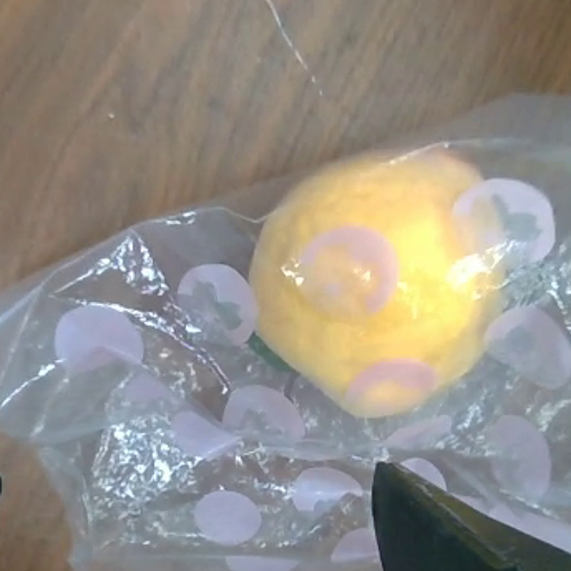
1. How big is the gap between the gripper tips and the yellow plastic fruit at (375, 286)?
The yellow plastic fruit at (375, 286) is 0.074 m away.
